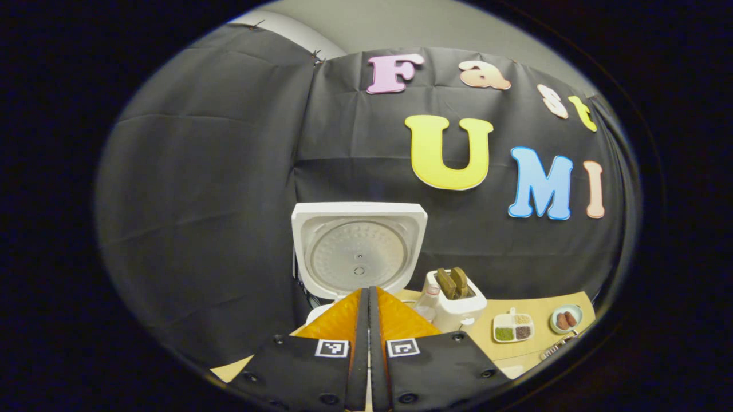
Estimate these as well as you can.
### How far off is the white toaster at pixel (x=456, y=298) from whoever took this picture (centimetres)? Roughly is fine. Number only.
39

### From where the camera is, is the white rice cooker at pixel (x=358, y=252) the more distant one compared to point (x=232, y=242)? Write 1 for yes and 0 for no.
0

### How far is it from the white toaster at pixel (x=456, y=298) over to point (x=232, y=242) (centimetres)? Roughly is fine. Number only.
78

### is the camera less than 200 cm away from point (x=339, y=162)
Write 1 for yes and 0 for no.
1

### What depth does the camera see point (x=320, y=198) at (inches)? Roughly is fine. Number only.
33

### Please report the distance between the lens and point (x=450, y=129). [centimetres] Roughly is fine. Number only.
61

